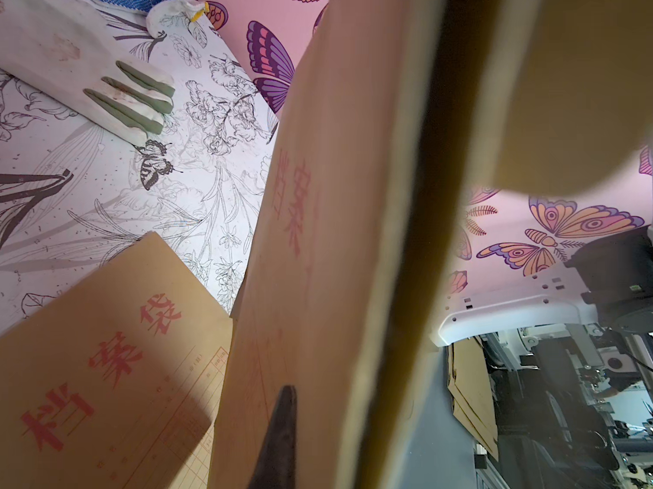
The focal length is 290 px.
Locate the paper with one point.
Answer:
[325, 254]

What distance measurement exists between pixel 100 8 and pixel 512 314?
2.364ft

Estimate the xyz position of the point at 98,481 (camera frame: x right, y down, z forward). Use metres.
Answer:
(-0.190, 0.185, 0.229)

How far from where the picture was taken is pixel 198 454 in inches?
11.61

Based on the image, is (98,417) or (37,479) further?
(98,417)

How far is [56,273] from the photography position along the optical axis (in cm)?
25.5

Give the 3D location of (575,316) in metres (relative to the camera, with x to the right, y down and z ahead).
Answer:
(0.305, 0.084, 0.394)

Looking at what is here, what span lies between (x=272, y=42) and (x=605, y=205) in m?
0.753

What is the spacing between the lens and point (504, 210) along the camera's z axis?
2.248 feet

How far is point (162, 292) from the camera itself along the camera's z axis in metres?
0.325

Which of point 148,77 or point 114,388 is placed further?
point 148,77

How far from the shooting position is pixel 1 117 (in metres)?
0.261

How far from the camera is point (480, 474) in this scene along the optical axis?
774 millimetres

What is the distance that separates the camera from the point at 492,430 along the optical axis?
915mm

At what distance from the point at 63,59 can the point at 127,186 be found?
0.165 metres

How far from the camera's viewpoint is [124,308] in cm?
28.8

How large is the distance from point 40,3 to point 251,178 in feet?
1.092
